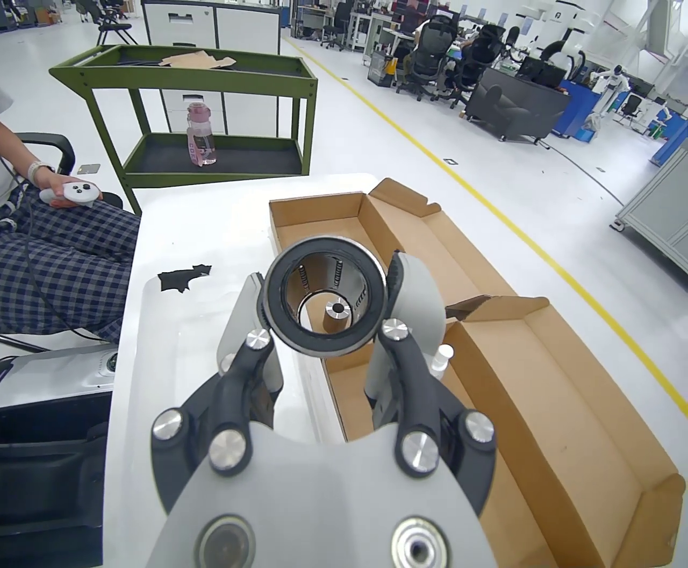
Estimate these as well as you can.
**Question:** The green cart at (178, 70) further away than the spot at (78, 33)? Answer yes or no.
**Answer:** No

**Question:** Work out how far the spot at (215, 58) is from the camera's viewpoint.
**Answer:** 3.0 feet

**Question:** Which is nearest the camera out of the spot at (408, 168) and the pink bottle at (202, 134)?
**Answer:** The pink bottle at (202, 134)

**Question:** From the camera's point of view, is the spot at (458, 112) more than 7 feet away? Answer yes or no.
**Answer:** Yes

